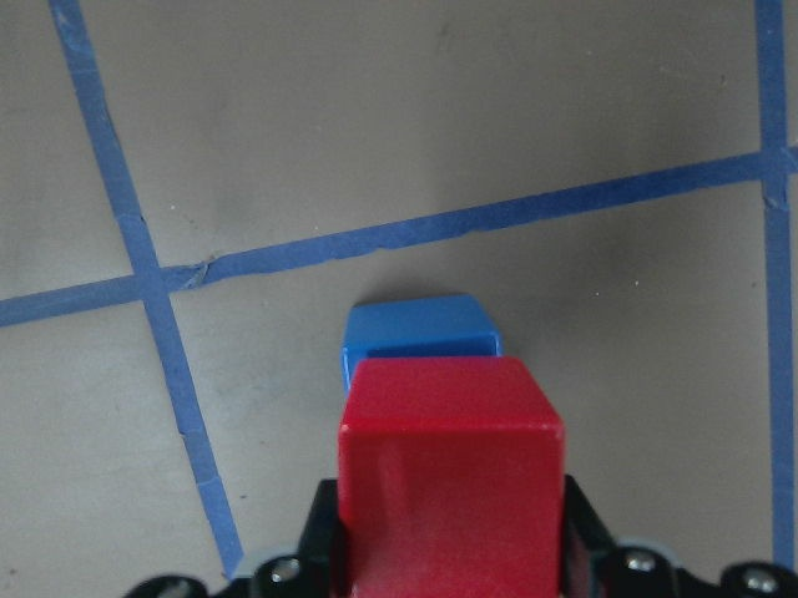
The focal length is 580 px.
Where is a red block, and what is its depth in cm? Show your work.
Location: (453, 441)
Edges: (339, 477), (562, 477)
Span in pixels = 562 − 339 = 223 px
True span ≈ 4.9 cm
Distance from the camera = focal length × true span / span in pixels = 580 × 4.9 / 223 = 12.7 cm
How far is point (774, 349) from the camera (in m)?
0.23
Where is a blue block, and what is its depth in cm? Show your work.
Location: (439, 327)
Edges: (341, 351), (486, 316)
Span in pixels = √((486 − 341)² + (351 − 316)²) = 149 px
True span ≈ 5.0 cm
Distance from the camera = focal length × true span / span in pixels = 580 × 5.0 / 149 = 19.5 cm
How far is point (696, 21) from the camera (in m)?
0.20
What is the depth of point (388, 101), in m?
0.20
